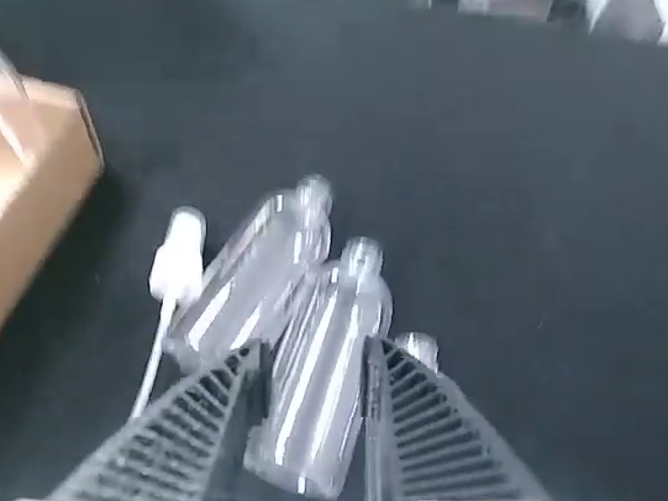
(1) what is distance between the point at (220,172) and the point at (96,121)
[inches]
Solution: 2.9 inches.
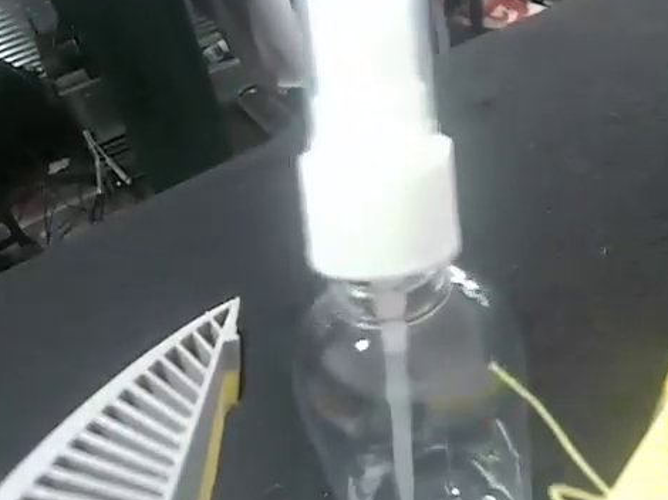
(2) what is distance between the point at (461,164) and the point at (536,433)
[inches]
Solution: 6.3 inches.
